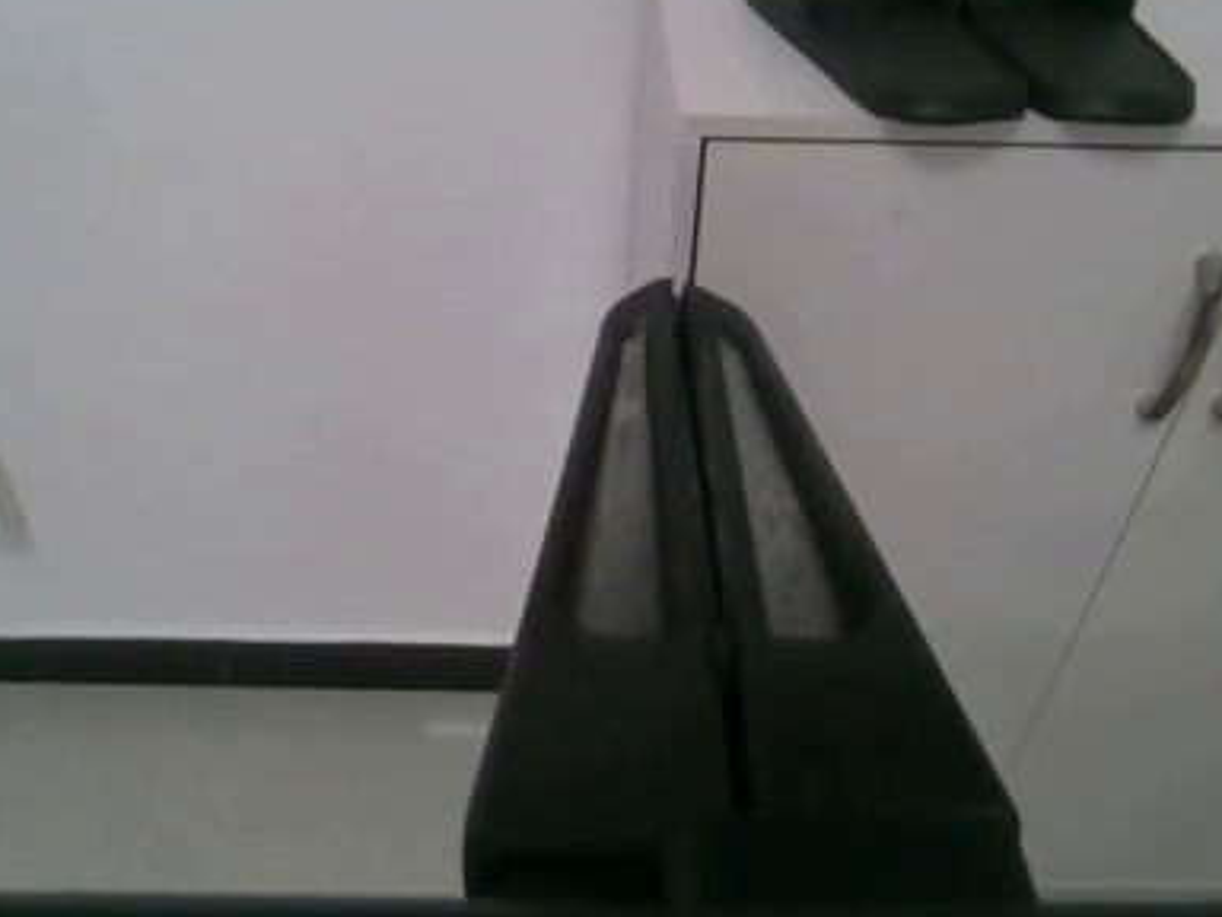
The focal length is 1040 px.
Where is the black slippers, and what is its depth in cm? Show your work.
Position in the image: (972, 11)
Edge pixels: (755, 9), (1131, 9)
Size in pixels = 1131 - 755 = 376 px
Physical size ≈ 14.5 cm
Distance = focal length · physical size / size in pixels = 1040 · 14.5 / 376 = 40.1 cm
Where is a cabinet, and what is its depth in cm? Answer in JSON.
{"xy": [946, 383], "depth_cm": 41.0}
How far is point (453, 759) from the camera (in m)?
0.833
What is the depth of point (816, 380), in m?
0.405
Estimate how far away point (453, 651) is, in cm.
85.3
